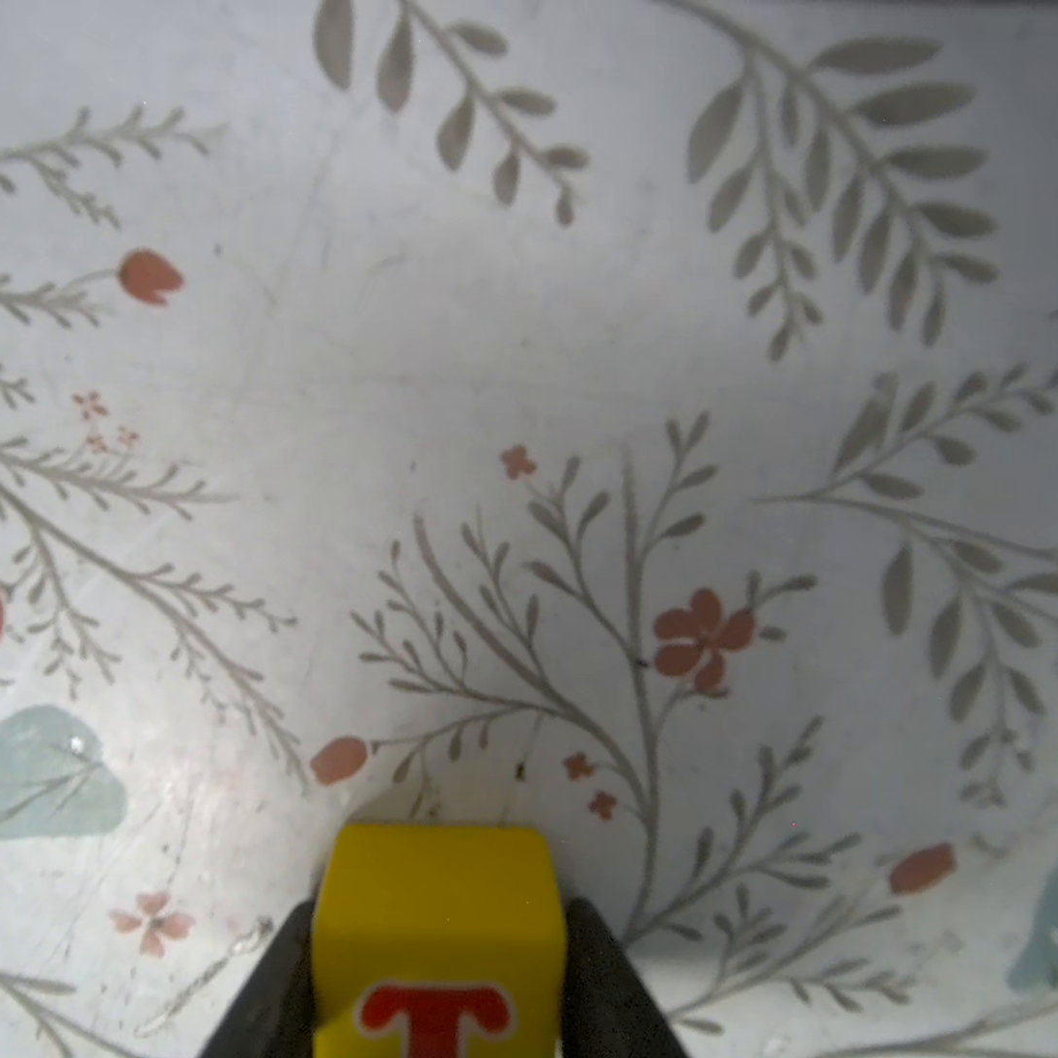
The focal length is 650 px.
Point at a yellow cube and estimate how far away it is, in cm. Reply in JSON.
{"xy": [438, 914], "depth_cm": 7.7}
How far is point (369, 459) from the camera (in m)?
0.08
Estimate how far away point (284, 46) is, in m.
0.07
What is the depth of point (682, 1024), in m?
0.10
